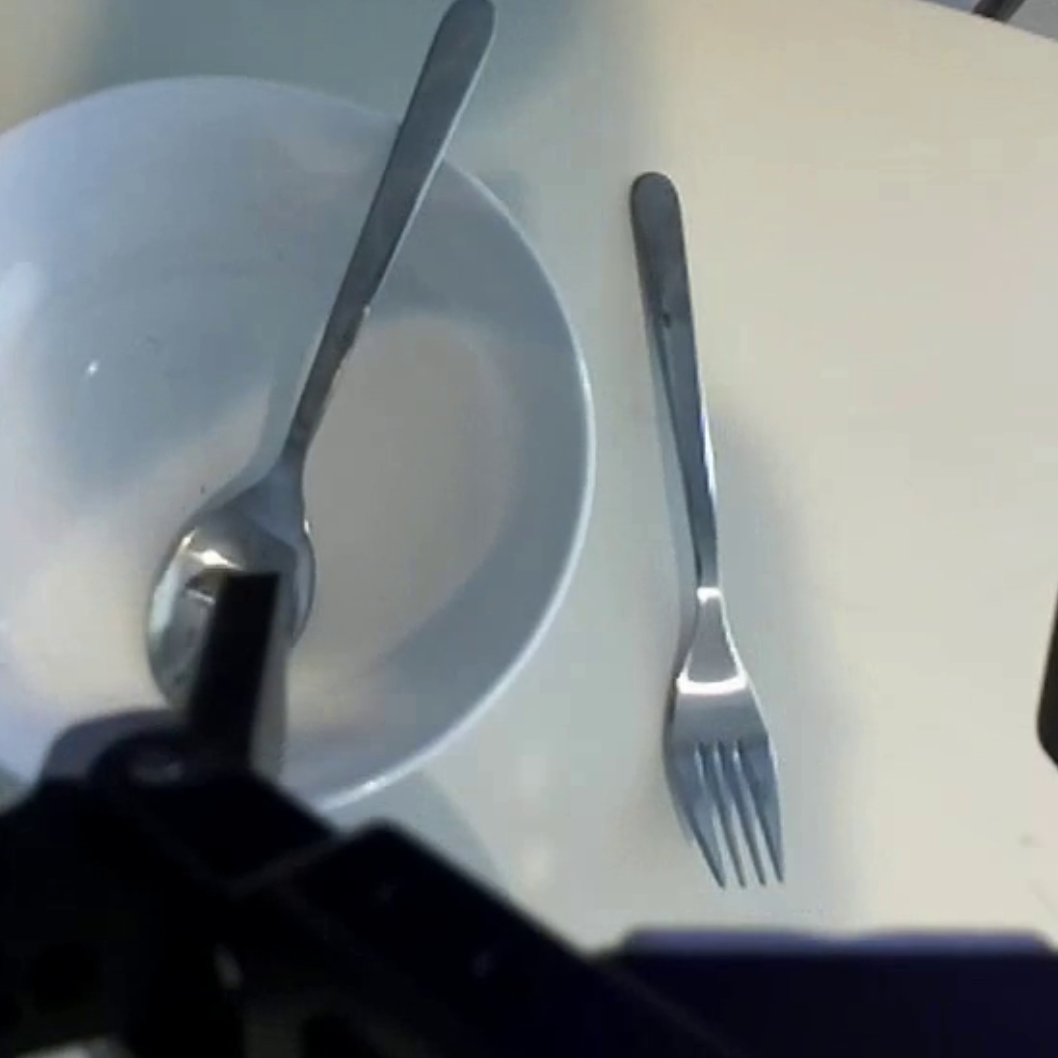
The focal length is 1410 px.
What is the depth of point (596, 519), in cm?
38.0
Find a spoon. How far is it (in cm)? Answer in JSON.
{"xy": [374, 251], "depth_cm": 34.2}
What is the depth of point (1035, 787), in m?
0.37
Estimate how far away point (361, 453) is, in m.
0.37
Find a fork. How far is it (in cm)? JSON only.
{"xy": [677, 347], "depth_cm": 38.5}
